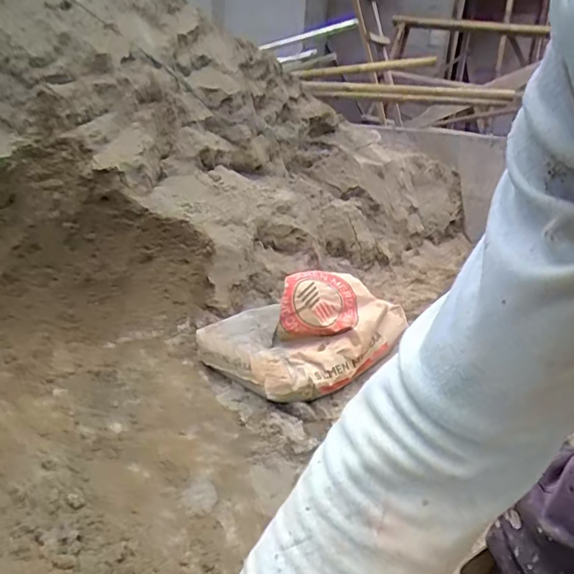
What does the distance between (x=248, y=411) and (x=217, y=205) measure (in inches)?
28.70

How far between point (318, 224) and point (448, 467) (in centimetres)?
182.6

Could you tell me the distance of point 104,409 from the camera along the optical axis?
1213 mm

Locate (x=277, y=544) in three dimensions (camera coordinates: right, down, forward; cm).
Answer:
(-0.5, 13.8, 27.1)

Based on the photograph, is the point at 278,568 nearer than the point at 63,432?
Yes

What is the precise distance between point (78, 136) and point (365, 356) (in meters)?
1.02

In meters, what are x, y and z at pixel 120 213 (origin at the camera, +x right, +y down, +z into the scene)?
(-0.502, -0.221, 1.523)

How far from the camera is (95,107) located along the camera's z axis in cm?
147.3

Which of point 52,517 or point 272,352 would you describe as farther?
point 272,352

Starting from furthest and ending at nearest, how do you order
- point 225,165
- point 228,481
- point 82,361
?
point 225,165
point 82,361
point 228,481

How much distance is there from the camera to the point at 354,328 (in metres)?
1.34

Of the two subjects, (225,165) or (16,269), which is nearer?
(16,269)

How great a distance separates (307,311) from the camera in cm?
133.8

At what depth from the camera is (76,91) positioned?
1429 mm

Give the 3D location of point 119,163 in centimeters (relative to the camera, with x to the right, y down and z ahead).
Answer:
(-49.5, -36.5, 148.9)

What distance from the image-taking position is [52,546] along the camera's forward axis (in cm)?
84.7

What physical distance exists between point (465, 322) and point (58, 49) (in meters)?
1.44

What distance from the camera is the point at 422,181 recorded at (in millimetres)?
2642

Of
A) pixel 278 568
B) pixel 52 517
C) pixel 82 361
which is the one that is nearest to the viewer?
pixel 278 568

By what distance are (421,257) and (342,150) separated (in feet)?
2.14

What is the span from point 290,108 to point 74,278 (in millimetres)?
1295

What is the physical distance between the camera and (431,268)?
241.3 centimetres

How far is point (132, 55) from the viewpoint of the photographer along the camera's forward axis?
1.48m
